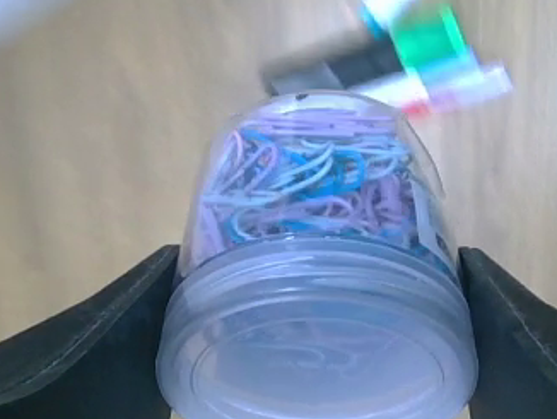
Operator: I'm trying to tell which is farther from the camera, pixel (308, 197) or pixel (111, 151).
Robot: Pixel (111, 151).
Operator: Based on this photo, what's the distance between pixel (50, 187) and pixel (499, 298) (inches)? A rough figure will do. Write numbers in words.
Robot: Fourteen inches.
Operator: Depth estimate for pixel (289, 19), please. Give it in inches. A rough figure will do. Write numbers in words.
Robot: Fourteen inches.
Operator: I need to know which is nearer the camera, pixel (499, 298) or pixel (219, 47).
Robot: Pixel (499, 298).
Operator: Measure the straight-line distance from pixel (53, 108) to pixel (308, 197). Give it in inches. A rough figure will do. Write numbers in words.
Robot: Twelve inches.
Operator: Estimate the distance between the camera and pixel (50, 187). Give it in inches. A rough figure will do. Write numbers in words.
Robot: Seventeen inches.
Operator: At what distance from the camera does pixel (53, 108) appear (inches)? A rough figure will do. Write numbers in words.
Robot: Sixteen inches.
